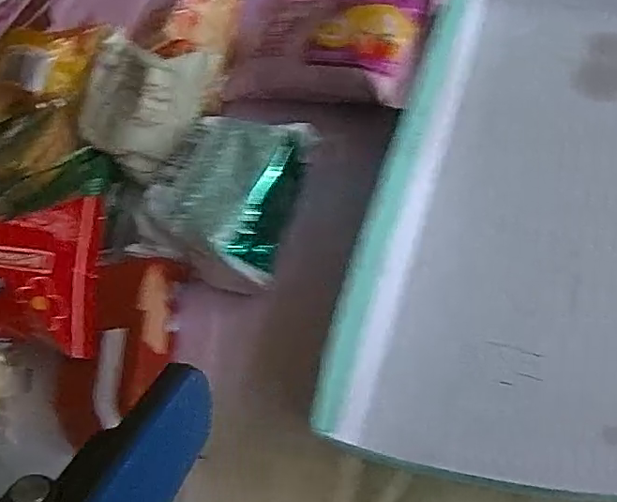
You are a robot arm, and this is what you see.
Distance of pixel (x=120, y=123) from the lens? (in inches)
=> Approx. 10.0 in
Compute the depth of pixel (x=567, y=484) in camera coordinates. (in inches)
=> Approx. 5.7 in
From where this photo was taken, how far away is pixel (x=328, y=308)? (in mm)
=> Approx. 205 mm
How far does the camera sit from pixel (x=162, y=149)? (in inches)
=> Approx. 9.9 in
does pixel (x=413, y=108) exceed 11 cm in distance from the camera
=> Yep
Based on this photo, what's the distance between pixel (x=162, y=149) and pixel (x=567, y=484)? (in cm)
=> Approx. 20.6 cm
